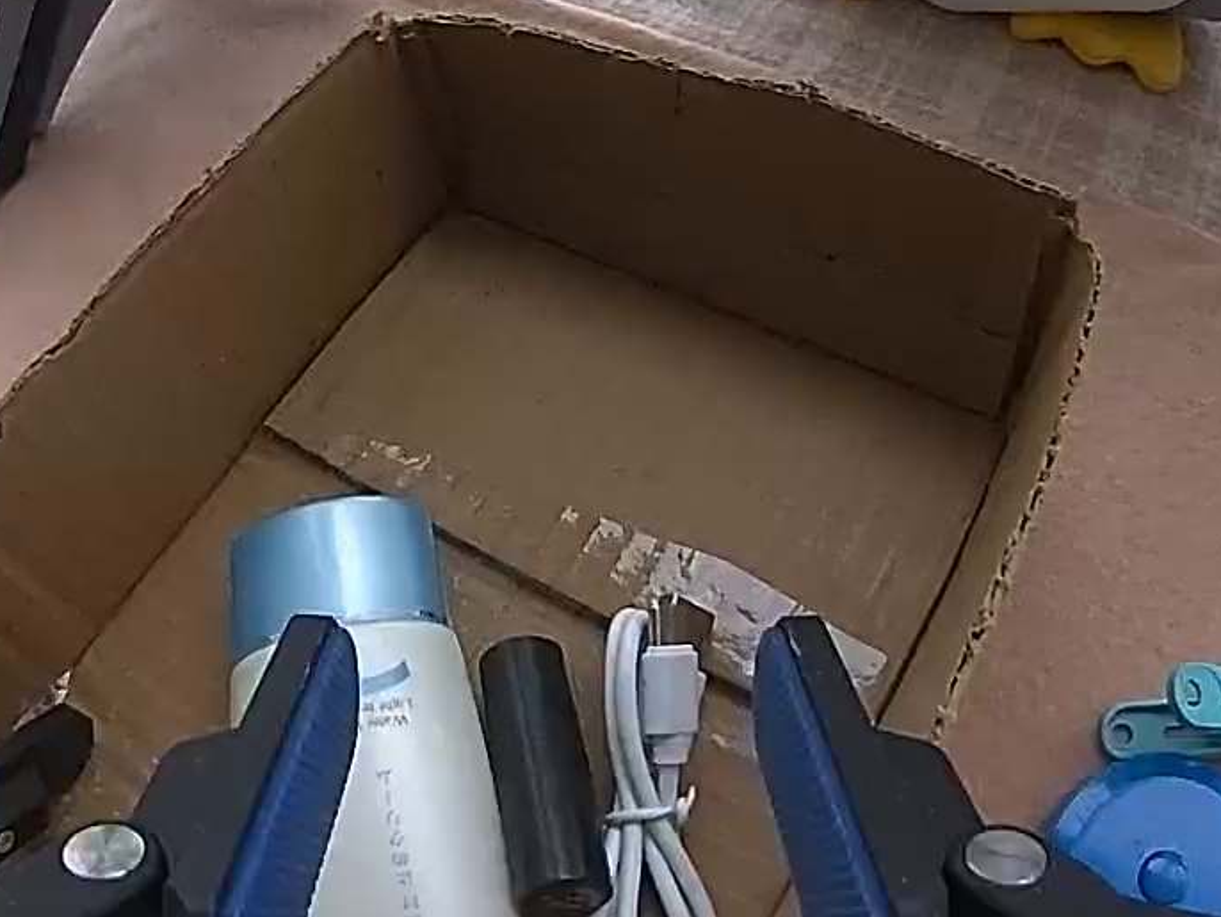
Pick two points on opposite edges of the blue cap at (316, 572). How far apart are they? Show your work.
True size ≈ 4.1 cm
Edge pixels: (229, 587), (435, 553)
Size in pixels = √((435 - 229)² + (587 - 553)²) = 209 px
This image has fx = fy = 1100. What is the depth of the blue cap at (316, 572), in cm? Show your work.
Distance from the camera = focal length · true size / size in pixels = 1100 · 4.1 / 209 = 21.6 cm
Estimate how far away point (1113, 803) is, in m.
0.169
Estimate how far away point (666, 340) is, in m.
0.253
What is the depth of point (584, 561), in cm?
22.2
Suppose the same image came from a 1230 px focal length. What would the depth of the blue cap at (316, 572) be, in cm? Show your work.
Distance from the camera = focal length · true size / size in pixels = 1230 · 4.1 / 209 = 24.1 cm
